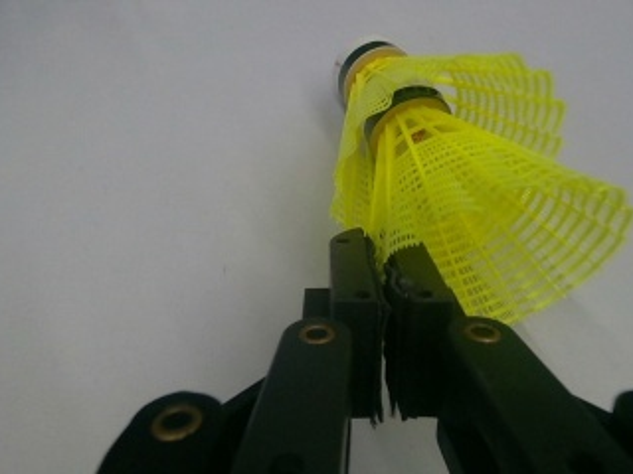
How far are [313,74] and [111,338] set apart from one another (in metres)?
0.122

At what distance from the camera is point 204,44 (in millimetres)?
175

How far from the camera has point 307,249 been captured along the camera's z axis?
0.132 meters

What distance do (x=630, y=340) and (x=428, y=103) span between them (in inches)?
3.86

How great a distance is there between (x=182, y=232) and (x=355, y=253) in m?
0.064

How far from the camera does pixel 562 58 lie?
0.655 feet

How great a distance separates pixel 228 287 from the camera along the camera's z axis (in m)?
0.123

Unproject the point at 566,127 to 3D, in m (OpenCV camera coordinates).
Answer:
(0.104, -0.046, 0.174)

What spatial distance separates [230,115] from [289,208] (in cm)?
4.5

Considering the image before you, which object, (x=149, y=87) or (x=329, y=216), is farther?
(x=149, y=87)

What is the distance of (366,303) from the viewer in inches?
2.85

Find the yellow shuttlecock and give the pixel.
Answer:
[471,188]

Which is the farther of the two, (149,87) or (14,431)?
(149,87)

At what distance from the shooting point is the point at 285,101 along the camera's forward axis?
0.163 meters

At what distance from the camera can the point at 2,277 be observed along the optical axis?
0.117m

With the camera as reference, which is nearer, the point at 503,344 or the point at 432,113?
the point at 503,344

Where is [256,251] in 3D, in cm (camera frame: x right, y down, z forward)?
(-1.8, 0.4, 13.0)

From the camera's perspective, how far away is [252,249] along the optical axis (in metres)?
0.130
